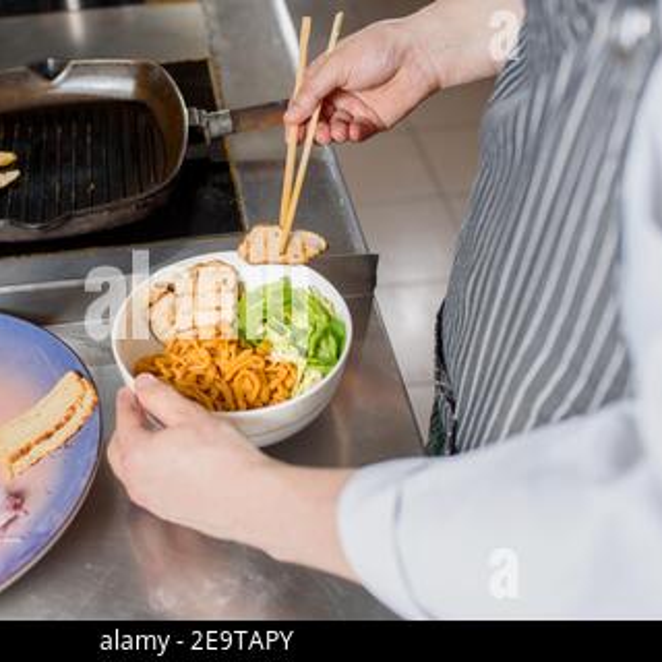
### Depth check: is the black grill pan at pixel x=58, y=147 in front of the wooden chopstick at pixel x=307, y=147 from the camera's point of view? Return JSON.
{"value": false}

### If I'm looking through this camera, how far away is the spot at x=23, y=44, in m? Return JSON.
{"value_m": 1.419}

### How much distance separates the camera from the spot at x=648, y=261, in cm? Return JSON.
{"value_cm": 63.6}

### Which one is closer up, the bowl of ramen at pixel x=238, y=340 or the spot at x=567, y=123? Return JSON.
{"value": "spot at x=567, y=123"}

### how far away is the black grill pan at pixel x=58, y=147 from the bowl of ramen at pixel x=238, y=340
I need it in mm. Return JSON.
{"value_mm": 357}

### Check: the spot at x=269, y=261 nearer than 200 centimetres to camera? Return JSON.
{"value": true}

